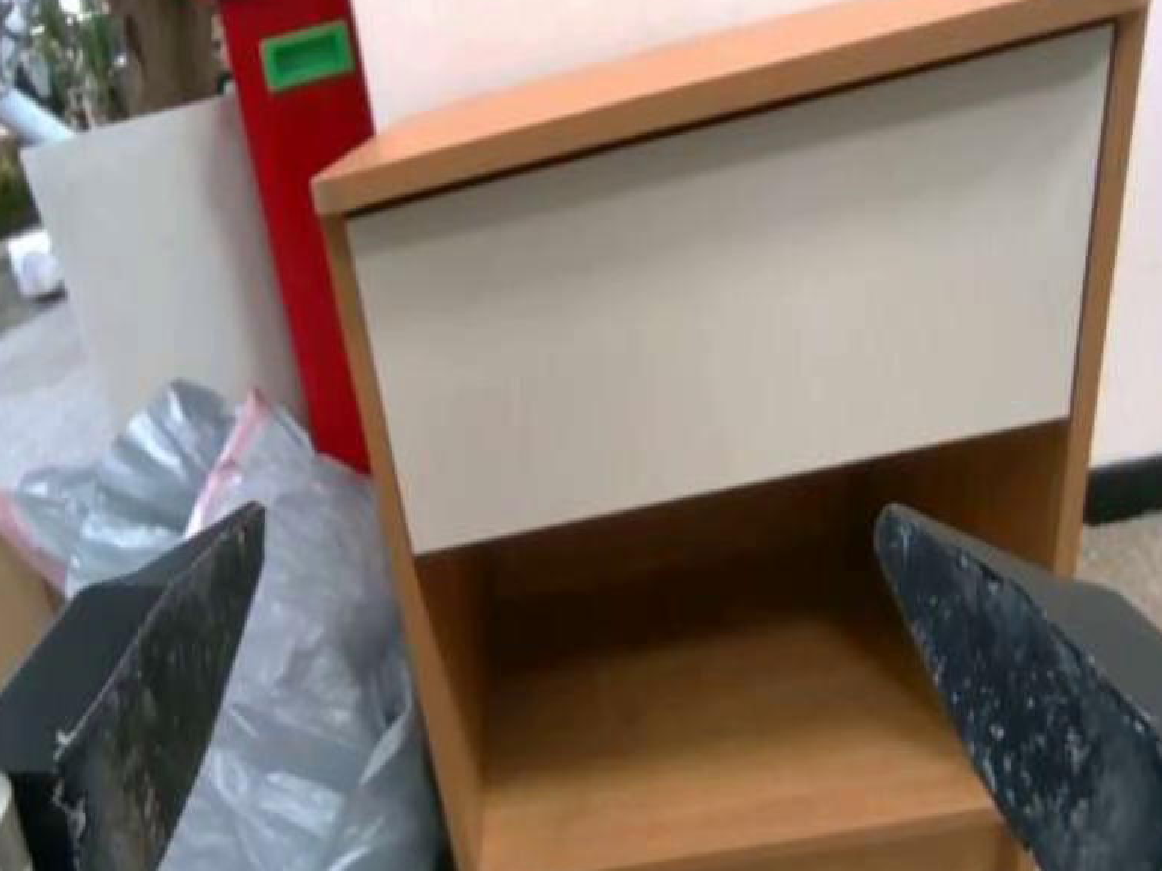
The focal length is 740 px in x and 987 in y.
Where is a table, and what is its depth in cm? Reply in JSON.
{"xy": [562, 573], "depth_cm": 77.5}
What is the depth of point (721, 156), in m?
0.347
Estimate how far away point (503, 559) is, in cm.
77.3
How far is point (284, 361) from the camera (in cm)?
99.0
